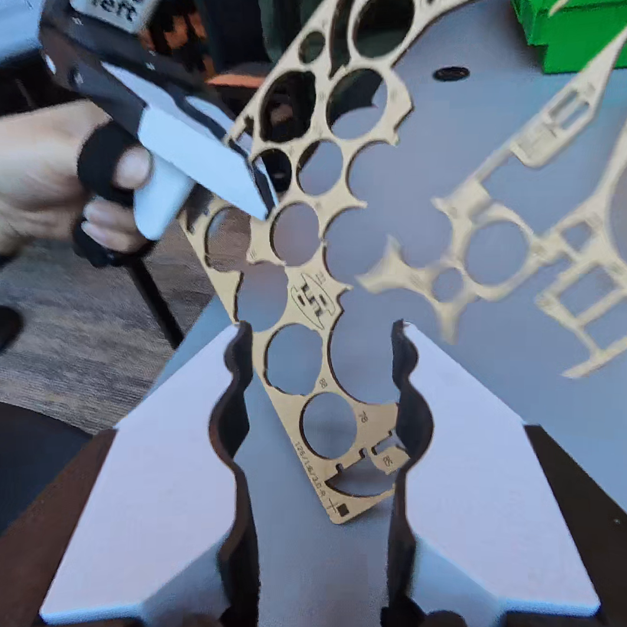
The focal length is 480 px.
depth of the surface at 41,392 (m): 1.29
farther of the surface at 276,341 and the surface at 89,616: surface at 276,341
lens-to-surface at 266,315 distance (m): 0.27
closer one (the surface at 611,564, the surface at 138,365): surface at 611,564
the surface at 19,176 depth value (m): 0.26
